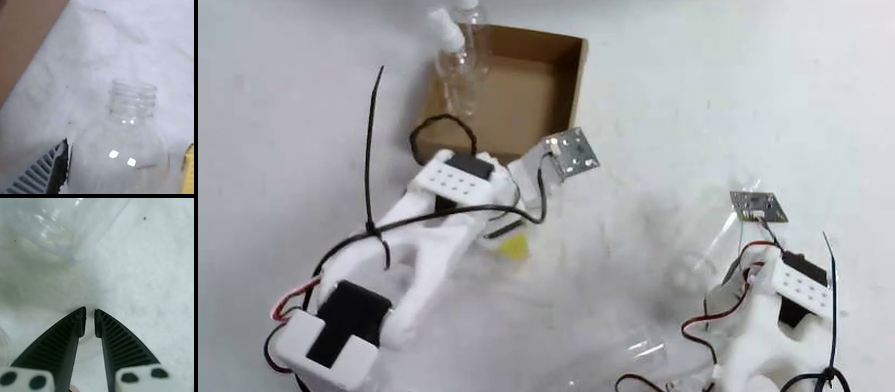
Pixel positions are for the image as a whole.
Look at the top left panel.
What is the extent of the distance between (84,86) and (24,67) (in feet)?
0.103

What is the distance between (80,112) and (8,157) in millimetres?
50

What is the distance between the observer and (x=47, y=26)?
116 millimetres

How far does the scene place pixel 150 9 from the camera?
116mm

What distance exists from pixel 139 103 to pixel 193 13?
0.046m

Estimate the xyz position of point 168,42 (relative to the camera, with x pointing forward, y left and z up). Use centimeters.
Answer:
(11.8, -3.3, 2.5)

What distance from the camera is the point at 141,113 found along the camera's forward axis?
0.123 m

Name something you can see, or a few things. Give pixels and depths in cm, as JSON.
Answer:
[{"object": "uncapped bottle", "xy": [133, 101], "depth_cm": 12.4}]

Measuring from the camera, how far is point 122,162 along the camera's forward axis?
11.9 cm

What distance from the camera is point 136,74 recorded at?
0.402ft

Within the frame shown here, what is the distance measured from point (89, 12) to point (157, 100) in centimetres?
5.3

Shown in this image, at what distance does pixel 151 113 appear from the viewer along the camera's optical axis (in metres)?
0.124

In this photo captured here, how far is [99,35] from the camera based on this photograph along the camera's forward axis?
120 mm

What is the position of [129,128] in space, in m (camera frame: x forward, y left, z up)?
(0.120, -0.016, -0.015)

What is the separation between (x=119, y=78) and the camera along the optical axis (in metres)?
0.124
